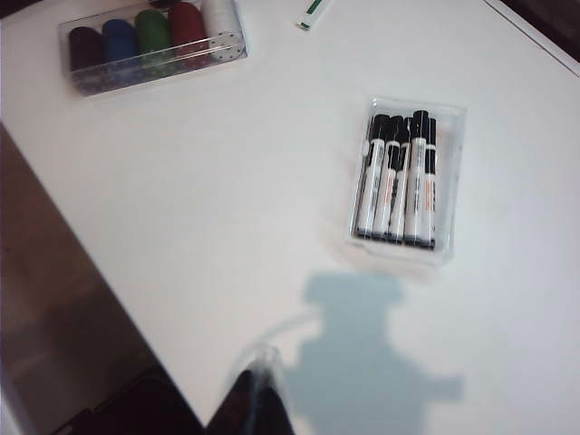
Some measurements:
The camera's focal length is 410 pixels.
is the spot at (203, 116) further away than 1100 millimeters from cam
nope
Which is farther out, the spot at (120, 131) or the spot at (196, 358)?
My answer is the spot at (120, 131).
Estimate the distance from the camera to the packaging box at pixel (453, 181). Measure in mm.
Maybe 429 millimeters.
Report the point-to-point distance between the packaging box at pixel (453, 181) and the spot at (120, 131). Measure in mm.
Roughly 372 millimeters in a straight line.
